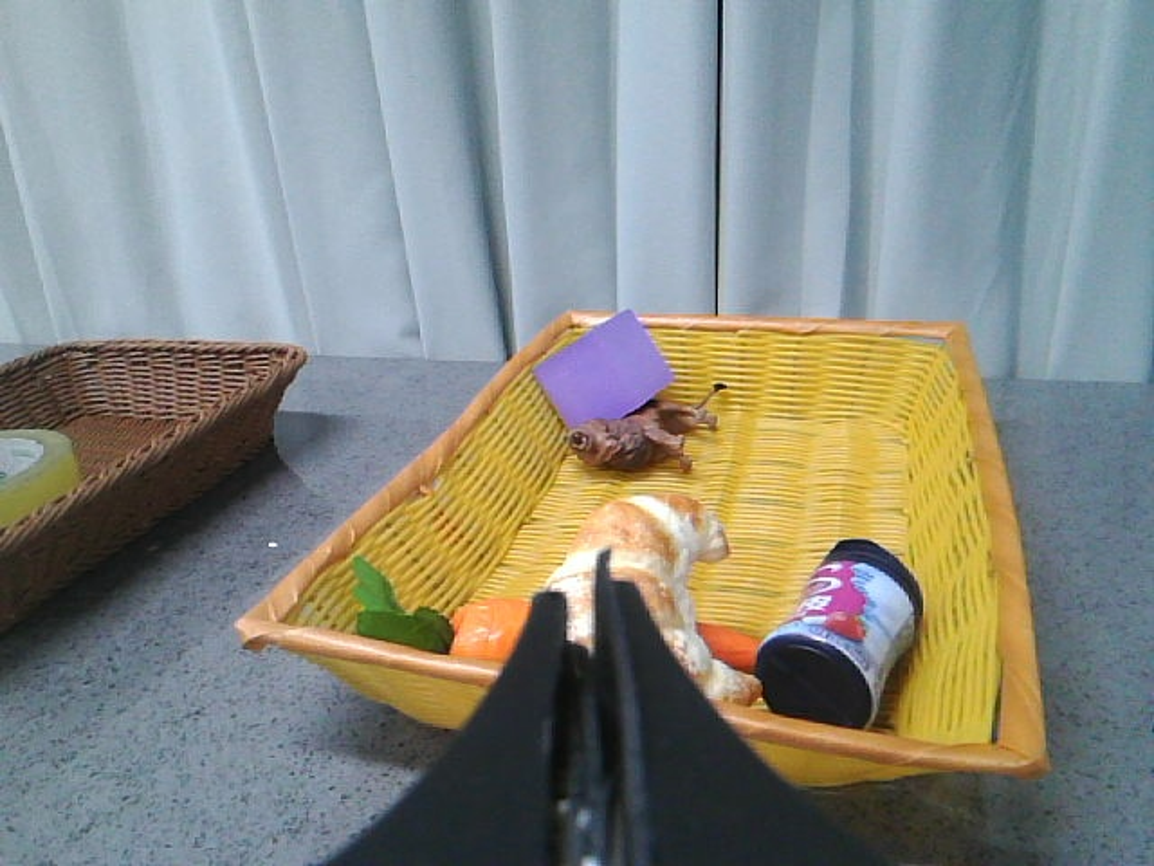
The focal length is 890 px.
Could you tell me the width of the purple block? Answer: About 0.08 metres.
